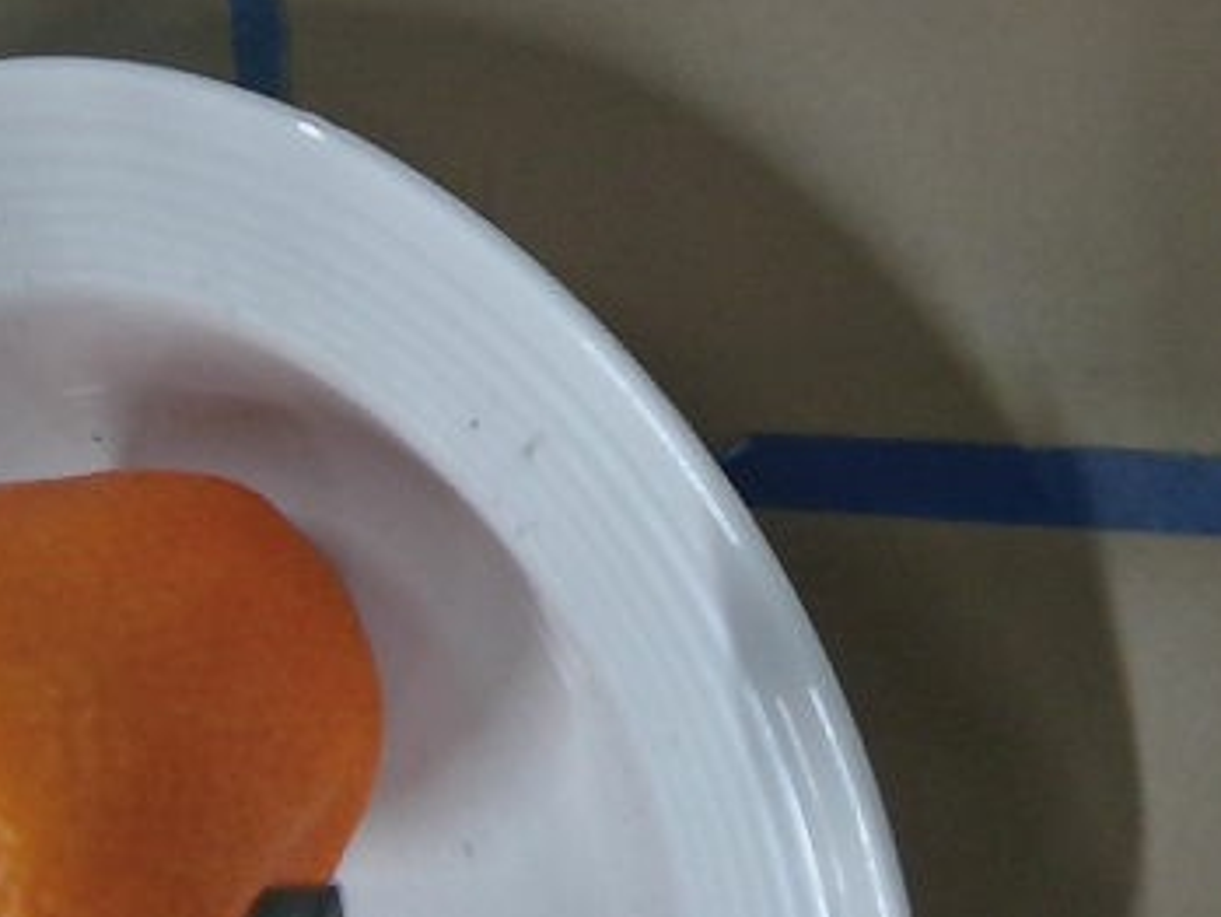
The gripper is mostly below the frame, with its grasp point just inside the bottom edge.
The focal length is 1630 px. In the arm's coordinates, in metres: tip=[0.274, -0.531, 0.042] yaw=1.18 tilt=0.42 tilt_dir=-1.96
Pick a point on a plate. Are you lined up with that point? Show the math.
Plate: at (743, 642)
Where the gripper would land: (876, 858)
Offset right in the picture: about -0.013 m
Offset up in the picture: about 0.024 m
Picture right, in the arm's axes = (cos(yaw), sin(yaw)) = (cos(1.18), sin(1.18)) = (0.381, 0.925)
Picture up, in the arm's axes = (-sin(yaw), cos(yaw)) = (-0.925, 0.381)
Move = offset right * picture right + offset up * picture up = -0.013 * (0.381, 0.925) + 0.024 * (-0.925, 0.381) = (-0.027, -0.003) m
New position = tip + move = (0.274, -0.531) + (-0.027, -0.003) = (0.247, -0.534) m
Length of the move = sqrt((-0.027)^2 + (-0.003)^2) = 0.027 m
Lined up (within 0.02 m)? 0.027 >= 0.02, so no
